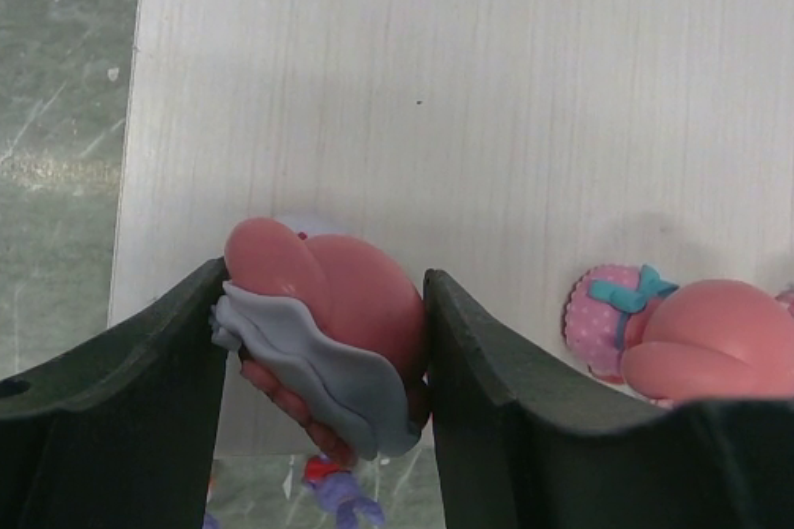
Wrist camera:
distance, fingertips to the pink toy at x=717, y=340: 9.6 centimetres.
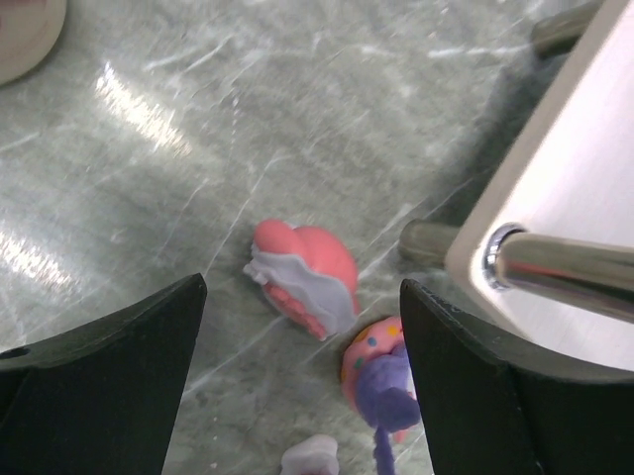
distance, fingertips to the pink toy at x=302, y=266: 1.3 centimetres.
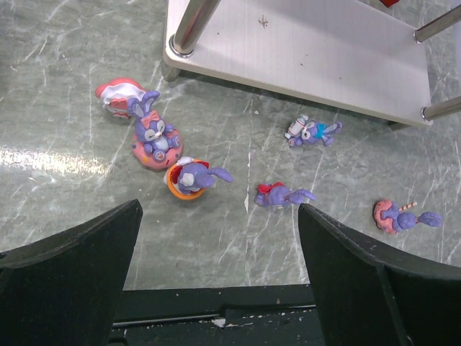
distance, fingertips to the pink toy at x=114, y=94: 21.4 centimetres.
